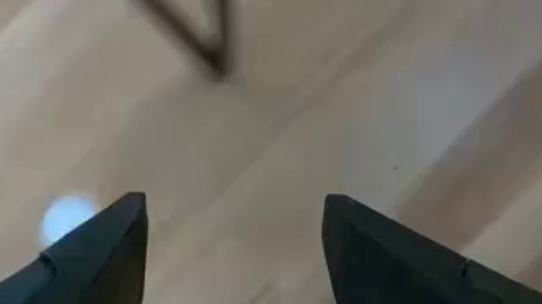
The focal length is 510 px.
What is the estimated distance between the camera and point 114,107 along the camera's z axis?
0.278 meters

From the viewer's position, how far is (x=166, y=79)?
28.2cm

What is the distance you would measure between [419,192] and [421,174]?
0.010 metres

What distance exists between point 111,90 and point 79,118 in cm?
2.4

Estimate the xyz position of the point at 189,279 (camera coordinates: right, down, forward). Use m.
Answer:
(-0.044, 0.068, 0.273)

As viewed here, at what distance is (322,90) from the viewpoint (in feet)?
0.941

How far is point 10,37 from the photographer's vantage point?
27.8 centimetres

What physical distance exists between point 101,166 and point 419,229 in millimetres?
175

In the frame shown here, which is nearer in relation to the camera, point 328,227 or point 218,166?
point 328,227

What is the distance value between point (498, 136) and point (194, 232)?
17.0 cm

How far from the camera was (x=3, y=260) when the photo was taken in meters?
0.267

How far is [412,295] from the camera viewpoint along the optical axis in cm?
7.7

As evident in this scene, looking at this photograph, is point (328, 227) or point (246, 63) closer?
point (328, 227)

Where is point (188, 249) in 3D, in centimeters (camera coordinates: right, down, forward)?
(-4.5, 5.3, 27.5)

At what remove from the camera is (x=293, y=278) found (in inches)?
10.92

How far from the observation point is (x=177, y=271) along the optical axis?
0.273 metres

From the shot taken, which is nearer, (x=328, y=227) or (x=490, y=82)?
(x=328, y=227)
